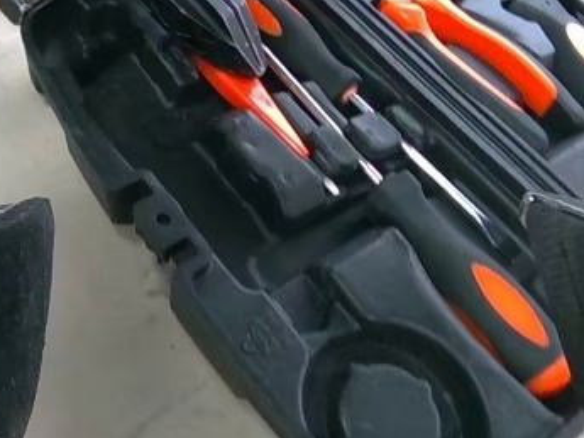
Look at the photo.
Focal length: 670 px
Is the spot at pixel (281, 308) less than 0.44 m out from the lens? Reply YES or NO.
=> YES
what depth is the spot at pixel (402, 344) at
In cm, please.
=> Somewhere near 23.0 cm.
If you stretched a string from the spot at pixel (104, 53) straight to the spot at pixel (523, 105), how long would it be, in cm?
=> My estimate is 19.3 cm.
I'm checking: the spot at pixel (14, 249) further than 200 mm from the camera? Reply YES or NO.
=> NO
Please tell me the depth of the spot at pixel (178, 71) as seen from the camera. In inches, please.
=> 10.6 in, roughly.
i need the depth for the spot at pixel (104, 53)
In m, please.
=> Close to 0.275 m.
